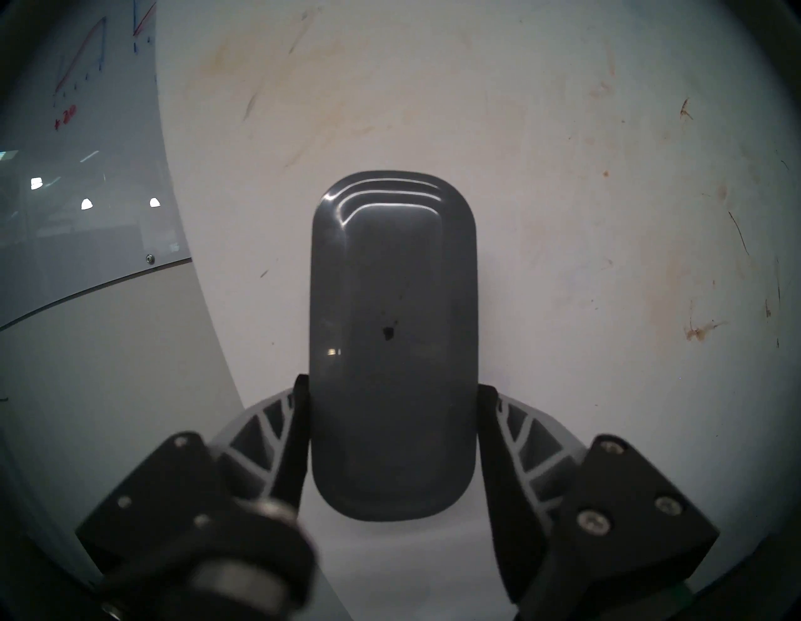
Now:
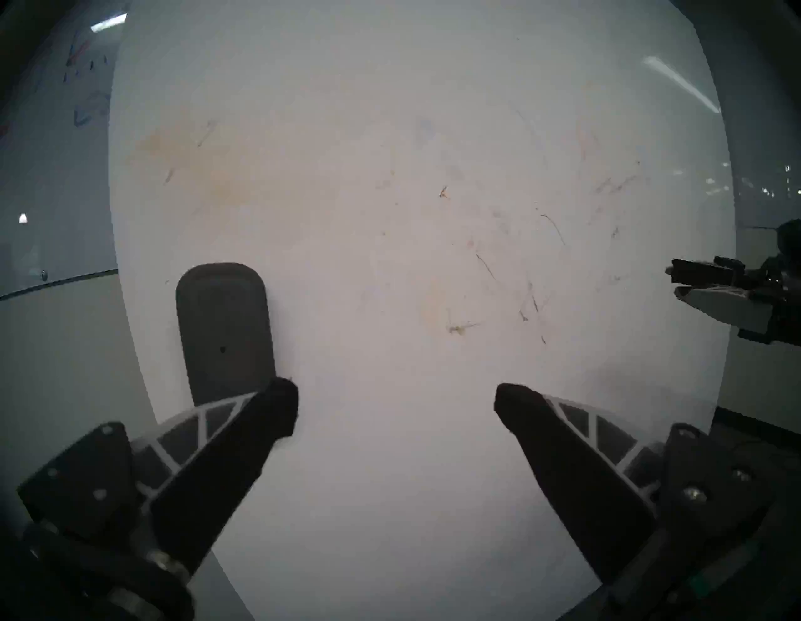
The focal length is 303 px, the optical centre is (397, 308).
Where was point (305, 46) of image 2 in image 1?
out of view
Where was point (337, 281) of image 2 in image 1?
[527, 257]
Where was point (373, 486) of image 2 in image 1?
hidden
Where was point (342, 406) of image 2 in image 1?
hidden
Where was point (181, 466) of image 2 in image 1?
on the gripper
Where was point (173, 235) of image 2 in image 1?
[266, 198]
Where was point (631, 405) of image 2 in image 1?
out of view
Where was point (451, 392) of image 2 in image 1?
[670, 425]
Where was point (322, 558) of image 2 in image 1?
[460, 603]
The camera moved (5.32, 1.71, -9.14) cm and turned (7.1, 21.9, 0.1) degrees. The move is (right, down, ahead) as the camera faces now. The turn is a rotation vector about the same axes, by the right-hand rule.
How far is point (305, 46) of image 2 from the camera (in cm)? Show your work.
In image 1: out of view, so can't triangulate
Depth ≈ 20.8 cm
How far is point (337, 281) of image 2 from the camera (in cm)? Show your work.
In image 1: (527, 257)
Lens distortion: small
Without the rotation = (527, 257) rotated by (-7.1, -21.9, -0.1) degrees = (403, 298)
Shift in x = 403 − 337 = 66 px
Pixels from centre = 403 − 397 = 6 px
Depth = (focal length × move right − pixels from centre × move ahead) / shift = (303 × 5.32 − 6 × (-9.14)) / 66 = (1611.96 − (-54.84)) / 66 = 1666.8 / 66 = 25.3 cm
